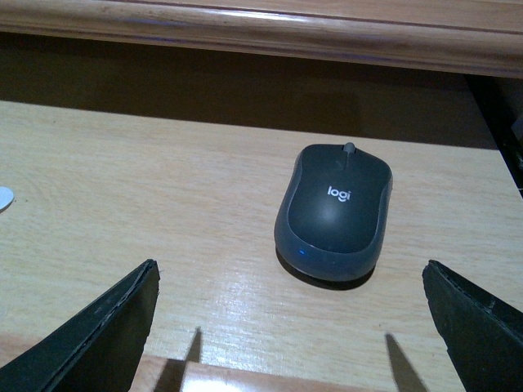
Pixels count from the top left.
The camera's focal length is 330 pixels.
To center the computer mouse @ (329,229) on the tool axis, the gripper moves 0.024 metres to the right and 0.020 metres down.
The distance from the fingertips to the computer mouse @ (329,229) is 0.061 metres.
